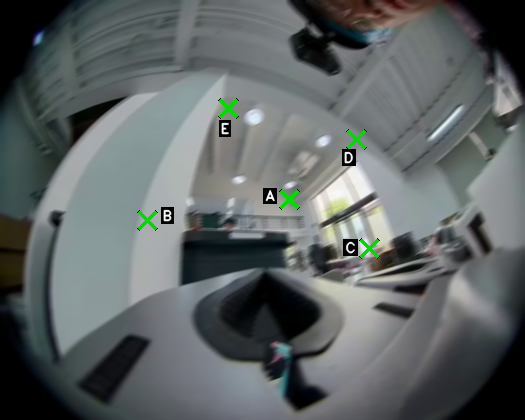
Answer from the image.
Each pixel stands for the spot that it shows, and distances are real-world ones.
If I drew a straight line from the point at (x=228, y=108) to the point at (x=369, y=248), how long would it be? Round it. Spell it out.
seven hundred twenty-nine centimetres

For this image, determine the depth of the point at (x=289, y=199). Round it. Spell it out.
seven hundred eleven centimetres

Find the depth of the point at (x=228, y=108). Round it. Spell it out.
three hundred forty-nine centimetres

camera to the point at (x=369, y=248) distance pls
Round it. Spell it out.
three hundred eighty-two centimetres

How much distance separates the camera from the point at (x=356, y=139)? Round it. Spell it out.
one hundred forty-nine centimetres

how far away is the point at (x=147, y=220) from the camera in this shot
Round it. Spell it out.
fifteen centimetres

